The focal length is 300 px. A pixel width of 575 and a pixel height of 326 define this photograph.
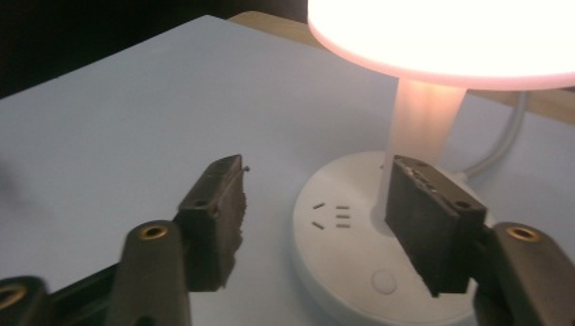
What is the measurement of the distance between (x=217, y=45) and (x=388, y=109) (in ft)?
0.854

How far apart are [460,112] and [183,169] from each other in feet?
0.857

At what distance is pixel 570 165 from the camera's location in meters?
0.226

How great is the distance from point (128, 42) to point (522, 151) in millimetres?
544

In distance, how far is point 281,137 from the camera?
0.270m

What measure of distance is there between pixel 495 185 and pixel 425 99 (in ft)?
0.517

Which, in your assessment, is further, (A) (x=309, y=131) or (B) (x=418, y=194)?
(A) (x=309, y=131)

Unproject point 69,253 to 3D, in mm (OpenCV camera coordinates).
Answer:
(-149, 62, 201)

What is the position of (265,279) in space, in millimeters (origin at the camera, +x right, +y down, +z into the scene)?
(-13, 71, 180)

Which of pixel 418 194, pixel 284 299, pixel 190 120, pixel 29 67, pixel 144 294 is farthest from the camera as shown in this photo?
pixel 29 67

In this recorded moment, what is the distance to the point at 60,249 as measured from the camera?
0.667ft

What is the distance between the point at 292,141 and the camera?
265 mm

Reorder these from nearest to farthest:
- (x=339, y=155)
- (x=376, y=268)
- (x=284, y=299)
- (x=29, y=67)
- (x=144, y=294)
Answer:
(x=144, y=294)
(x=376, y=268)
(x=284, y=299)
(x=339, y=155)
(x=29, y=67)

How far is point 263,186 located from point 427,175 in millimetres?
158

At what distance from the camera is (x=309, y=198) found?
184 mm

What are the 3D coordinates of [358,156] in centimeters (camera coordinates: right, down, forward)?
(5.0, -0.4, 20.5)

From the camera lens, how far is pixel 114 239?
0.206 m

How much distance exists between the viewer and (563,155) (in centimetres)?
23.3

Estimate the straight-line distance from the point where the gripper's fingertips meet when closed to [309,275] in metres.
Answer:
0.066

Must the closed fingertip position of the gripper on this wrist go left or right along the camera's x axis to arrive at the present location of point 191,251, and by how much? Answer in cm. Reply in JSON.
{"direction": "left", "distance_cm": 3.2}

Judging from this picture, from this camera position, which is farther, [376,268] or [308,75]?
[308,75]

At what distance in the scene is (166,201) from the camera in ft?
0.745

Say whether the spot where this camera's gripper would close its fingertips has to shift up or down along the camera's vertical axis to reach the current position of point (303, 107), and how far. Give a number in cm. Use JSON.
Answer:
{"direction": "up", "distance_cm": 6.2}

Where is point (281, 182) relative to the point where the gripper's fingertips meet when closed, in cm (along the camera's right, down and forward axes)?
(-1.3, 0.9, 12.0)

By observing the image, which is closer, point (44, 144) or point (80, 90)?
point (44, 144)

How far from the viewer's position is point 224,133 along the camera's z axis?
27.9 centimetres

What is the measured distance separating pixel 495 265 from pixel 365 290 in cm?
9.3
